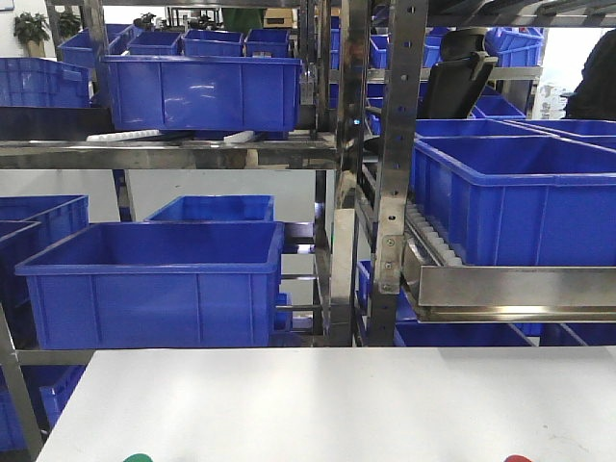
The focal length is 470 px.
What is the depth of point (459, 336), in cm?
137.3
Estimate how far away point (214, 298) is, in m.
0.90
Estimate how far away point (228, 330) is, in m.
0.91
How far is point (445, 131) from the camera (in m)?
1.63
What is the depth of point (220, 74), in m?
1.14
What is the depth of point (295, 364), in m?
0.81
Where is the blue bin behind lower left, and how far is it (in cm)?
(209, 207), 161.5 cm
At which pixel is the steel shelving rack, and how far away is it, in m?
(432, 292), 0.770 m
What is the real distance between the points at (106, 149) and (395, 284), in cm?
57.2
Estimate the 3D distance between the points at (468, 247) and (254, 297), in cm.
39.4
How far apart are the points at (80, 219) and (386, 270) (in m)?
1.12
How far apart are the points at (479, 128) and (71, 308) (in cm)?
135.7
